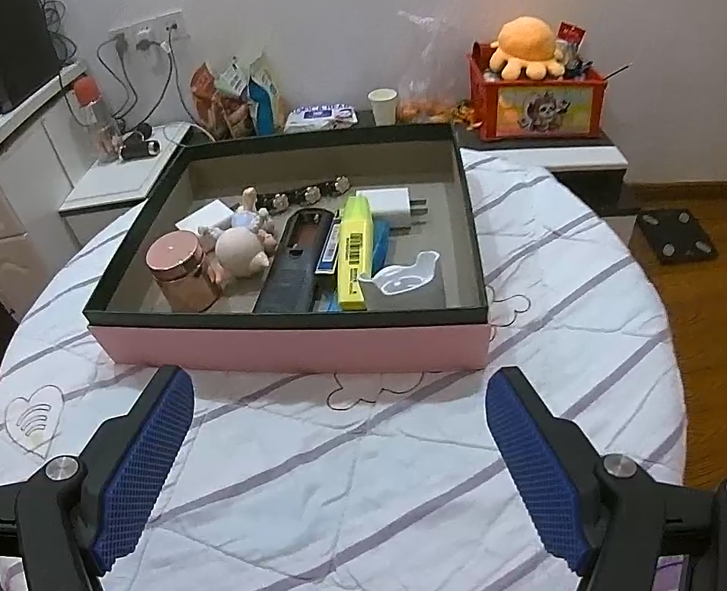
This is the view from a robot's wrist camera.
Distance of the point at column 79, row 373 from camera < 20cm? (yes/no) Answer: no
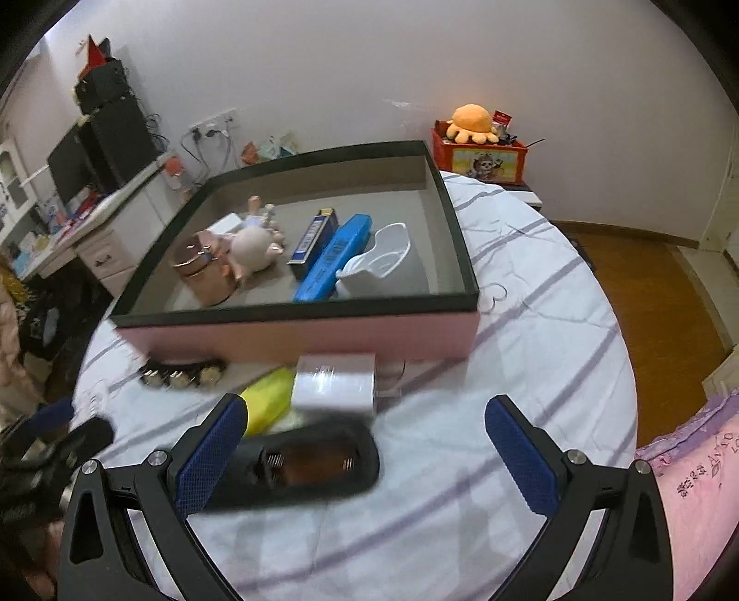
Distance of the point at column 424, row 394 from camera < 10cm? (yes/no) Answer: no
